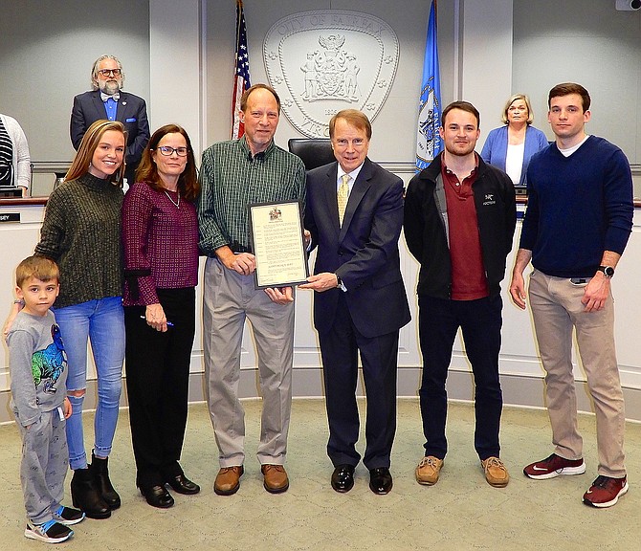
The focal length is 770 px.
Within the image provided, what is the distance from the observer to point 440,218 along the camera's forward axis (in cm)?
322

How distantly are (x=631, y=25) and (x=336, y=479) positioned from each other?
614cm

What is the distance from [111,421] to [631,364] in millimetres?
2839

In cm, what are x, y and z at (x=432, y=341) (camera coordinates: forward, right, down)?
(336, 49, 28)

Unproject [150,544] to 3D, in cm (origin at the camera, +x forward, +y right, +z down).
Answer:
(279, -61, 97)

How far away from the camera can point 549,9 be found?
24.5 feet

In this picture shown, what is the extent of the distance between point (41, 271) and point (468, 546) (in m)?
1.80

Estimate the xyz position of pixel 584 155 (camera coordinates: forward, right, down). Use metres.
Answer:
(3.11, 1.06, -0.48)

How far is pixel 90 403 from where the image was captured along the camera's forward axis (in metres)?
4.48

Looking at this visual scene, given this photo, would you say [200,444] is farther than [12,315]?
Yes

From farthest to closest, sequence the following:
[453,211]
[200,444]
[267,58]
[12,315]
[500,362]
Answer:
[267,58], [500,362], [200,444], [453,211], [12,315]

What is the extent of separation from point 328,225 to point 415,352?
5.65 ft

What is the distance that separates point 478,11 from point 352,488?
5296mm

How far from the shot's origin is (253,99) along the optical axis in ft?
10.0

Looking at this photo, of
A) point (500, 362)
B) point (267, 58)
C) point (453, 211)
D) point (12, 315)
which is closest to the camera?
point (12, 315)

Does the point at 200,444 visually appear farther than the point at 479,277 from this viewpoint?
Yes

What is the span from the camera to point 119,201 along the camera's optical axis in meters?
3.00

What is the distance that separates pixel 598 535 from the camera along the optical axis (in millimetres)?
2871

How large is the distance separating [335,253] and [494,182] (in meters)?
0.73

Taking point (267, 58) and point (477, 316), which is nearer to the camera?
point (477, 316)

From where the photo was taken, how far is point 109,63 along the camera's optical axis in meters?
5.27

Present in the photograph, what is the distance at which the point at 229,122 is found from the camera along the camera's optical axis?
288 inches

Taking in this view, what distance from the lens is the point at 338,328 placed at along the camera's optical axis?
3287 mm
